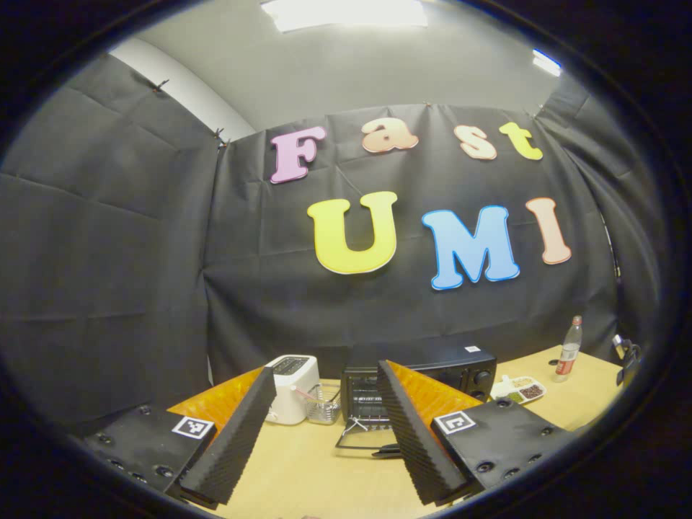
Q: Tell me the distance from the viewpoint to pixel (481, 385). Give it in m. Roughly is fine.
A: 0.38 m.
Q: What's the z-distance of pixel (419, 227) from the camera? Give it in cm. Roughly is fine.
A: 81 cm.
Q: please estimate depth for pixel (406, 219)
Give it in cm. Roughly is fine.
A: 83 cm.
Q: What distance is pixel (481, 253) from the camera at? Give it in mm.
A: 742 mm.
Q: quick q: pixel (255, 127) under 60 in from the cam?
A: No.
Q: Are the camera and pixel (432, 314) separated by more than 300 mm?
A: Yes.
